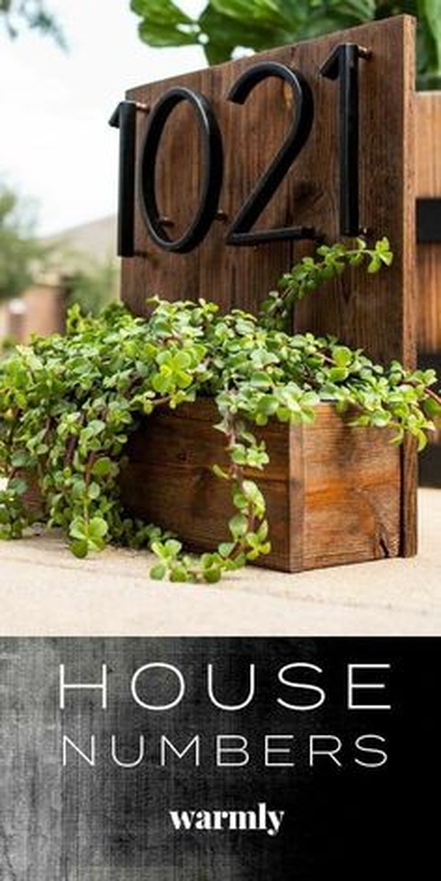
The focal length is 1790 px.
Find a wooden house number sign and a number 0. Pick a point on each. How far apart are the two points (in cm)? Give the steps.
Wooden house number sign: at (279, 189), depth ~ 200.0 cm
Number 0: at (206, 170), depth ~ 205.5 cm
Gap in the image plane ~ 8.7 cm
Depth gap = 205.5 - 200.0 = 5.5 cm
Distance = sqrt(gap in the image plane**2 + depth gap**2) = sqrt(8.7**2 + 5.5**2) = 10.3 cm
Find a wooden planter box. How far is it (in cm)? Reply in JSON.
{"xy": [298, 488], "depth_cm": 177.2}
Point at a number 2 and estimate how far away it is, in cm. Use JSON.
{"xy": [279, 159], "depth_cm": 196.2}
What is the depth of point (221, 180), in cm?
206.7
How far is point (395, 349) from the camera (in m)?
1.883
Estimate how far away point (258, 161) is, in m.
2.031
